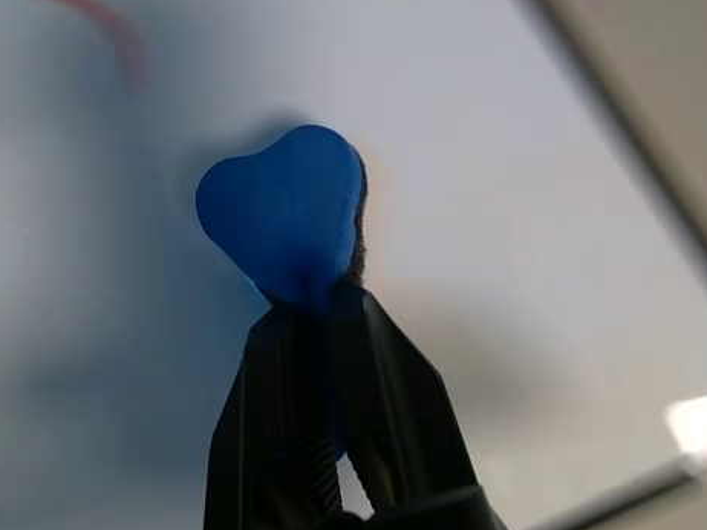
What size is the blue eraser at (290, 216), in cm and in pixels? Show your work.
Actual size ≈ 3.7 cm
Edges: (237, 266), (358, 155)
Size in pixels = √((358 − 237)² + (266 − 155)²) = 164 px
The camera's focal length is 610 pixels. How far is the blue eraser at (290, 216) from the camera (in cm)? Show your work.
Depth = focal length × actual size / size in pixels = 610 × 3.7 / 164 = 13.8 cm
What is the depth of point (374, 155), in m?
0.171
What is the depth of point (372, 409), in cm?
8.8
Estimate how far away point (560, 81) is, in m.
0.168
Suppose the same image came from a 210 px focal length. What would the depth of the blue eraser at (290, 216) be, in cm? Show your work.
Depth = focal length × actual size / size in pixels = 210 × 3.7 / 164 = 4.7 cm
